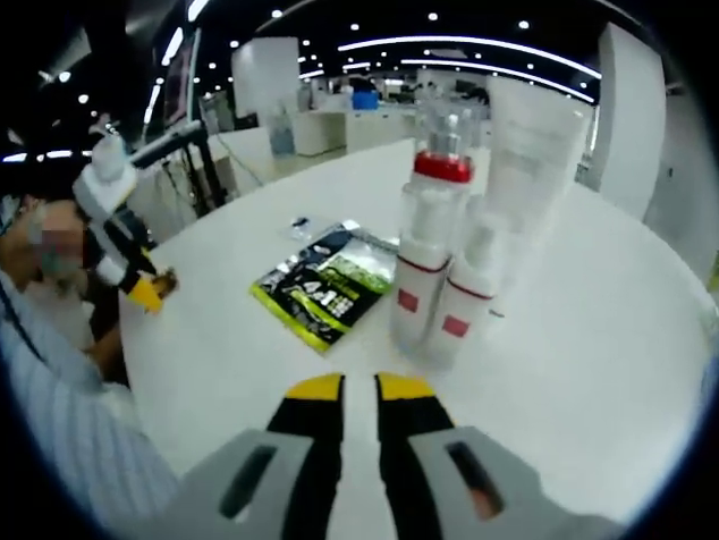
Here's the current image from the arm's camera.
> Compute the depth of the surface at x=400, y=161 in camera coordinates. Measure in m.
0.581 m from the camera.
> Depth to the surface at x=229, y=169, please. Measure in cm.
Roughly 163.8 cm.
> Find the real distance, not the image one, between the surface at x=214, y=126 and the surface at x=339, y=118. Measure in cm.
Straight line: 265.3 cm.
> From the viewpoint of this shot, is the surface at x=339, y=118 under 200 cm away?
No
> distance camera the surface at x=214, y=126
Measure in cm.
I'd estimate 342.0 cm.
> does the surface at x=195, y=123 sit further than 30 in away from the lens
No
